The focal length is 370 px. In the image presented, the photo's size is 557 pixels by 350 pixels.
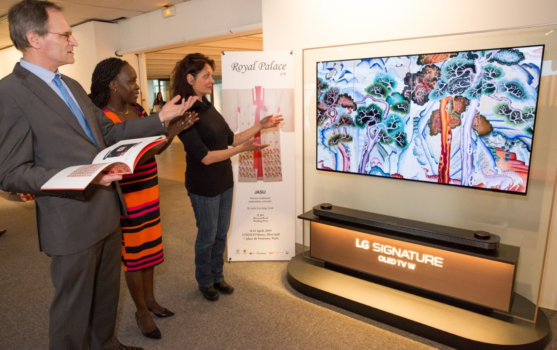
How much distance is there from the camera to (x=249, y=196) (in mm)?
3449

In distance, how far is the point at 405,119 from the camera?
274cm

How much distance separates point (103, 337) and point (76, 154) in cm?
103

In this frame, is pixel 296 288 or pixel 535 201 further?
pixel 296 288

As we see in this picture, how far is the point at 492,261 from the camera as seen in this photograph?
225cm

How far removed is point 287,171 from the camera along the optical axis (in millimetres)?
3398

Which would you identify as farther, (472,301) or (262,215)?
(262,215)

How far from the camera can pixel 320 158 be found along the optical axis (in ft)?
10.6

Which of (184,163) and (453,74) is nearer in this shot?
(453,74)

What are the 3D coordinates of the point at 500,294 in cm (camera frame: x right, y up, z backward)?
(136, -73, -226)

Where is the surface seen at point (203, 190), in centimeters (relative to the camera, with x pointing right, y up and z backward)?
(-53, -11, -258)

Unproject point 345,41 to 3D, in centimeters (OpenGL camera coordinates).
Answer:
(59, 116, -320)

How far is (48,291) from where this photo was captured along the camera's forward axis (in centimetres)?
303

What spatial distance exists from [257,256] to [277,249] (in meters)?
0.21

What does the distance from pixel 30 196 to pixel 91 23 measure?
434cm

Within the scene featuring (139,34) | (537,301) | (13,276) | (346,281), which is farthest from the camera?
(139,34)

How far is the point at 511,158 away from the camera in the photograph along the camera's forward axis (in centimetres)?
234

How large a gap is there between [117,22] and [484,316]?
7.56m

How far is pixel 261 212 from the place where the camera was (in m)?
3.48

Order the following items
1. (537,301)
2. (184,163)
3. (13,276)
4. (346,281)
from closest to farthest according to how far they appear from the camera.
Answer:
(537,301) → (346,281) → (13,276) → (184,163)

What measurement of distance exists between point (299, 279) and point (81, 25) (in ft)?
22.7

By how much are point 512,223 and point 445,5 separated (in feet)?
5.23

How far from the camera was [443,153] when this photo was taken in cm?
258
